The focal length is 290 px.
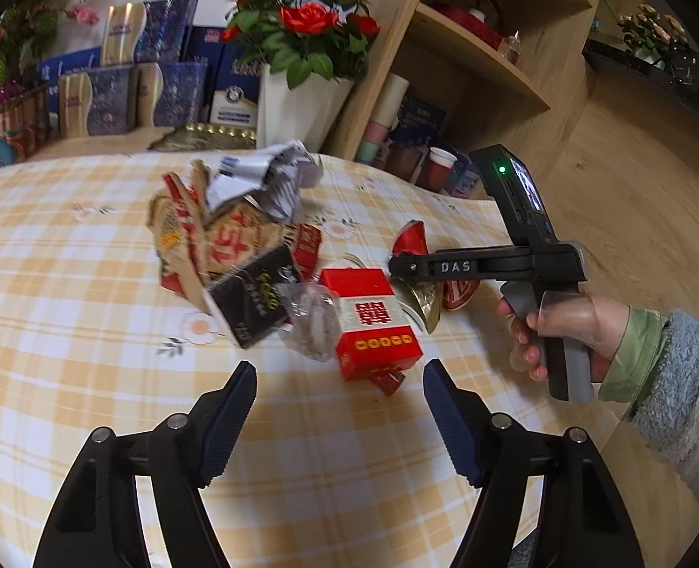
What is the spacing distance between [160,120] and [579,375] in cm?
83.5

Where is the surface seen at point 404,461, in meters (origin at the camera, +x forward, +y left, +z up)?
(0.172, -0.040, -0.123)

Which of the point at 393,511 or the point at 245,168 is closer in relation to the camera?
the point at 393,511

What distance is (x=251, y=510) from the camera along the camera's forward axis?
11.8cm

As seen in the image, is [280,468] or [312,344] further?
[312,344]

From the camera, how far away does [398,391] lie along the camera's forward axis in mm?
214

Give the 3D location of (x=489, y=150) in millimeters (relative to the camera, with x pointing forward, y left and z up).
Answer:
(184, -107, 101)

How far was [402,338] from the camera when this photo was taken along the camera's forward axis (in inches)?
8.01

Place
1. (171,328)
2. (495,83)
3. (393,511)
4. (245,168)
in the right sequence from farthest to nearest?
(495,83)
(245,168)
(171,328)
(393,511)

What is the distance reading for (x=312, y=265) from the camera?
0.768 feet

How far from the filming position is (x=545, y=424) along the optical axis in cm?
23.5

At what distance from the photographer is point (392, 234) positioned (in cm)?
38.8

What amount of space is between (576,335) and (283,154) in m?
0.288

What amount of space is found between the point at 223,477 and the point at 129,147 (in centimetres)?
59.2

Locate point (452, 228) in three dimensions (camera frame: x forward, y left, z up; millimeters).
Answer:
(496, -188, 101)

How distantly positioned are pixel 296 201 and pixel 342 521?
267 millimetres

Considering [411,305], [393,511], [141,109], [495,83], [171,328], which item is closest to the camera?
[393,511]

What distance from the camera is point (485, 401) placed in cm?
23.4

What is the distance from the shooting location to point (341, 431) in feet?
0.576

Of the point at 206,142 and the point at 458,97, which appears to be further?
the point at 458,97

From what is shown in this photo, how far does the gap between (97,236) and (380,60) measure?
47.1 centimetres

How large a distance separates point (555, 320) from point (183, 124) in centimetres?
75.3

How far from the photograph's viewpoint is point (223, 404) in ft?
0.269
